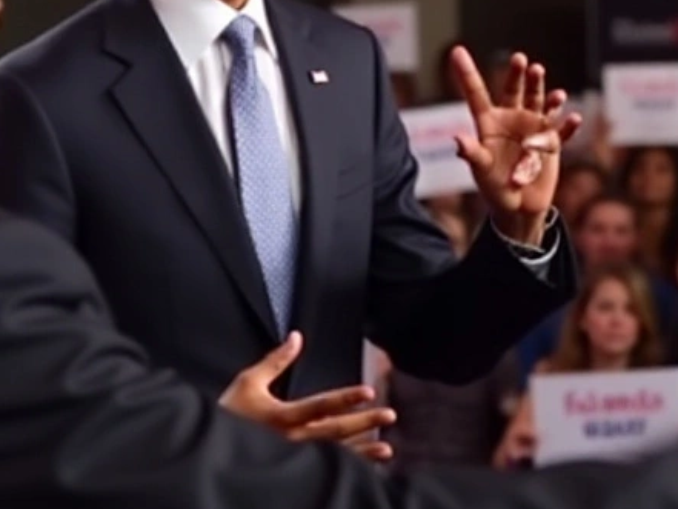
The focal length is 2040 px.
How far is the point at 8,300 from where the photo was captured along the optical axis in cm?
108

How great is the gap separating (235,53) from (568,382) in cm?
253

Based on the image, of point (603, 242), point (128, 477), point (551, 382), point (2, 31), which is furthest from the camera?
point (2, 31)

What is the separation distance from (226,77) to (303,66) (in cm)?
9

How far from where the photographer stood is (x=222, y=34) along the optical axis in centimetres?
207

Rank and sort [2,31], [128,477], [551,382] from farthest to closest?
[2,31] → [551,382] → [128,477]

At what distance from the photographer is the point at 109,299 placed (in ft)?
6.45

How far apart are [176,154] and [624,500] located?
980 mm

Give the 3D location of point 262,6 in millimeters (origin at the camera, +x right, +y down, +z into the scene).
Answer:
(-80, -258, 2127)

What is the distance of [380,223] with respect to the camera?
7.12 feet

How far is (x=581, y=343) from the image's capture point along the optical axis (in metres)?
4.91

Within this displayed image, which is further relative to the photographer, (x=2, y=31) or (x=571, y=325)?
(x=2, y=31)

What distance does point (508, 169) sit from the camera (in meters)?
1.99

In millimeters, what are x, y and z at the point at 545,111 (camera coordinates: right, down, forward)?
(201, -140, 2009)

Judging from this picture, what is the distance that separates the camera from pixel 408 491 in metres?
1.10

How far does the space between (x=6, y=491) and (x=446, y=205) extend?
5.04 m

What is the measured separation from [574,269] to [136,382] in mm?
1058

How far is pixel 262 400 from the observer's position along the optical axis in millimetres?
1524

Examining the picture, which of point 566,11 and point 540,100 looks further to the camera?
point 566,11

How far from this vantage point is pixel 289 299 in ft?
6.69

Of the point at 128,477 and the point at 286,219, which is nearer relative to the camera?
the point at 128,477

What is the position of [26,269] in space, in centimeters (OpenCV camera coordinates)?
(-17, 1, 110)

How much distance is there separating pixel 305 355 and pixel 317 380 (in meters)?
0.04
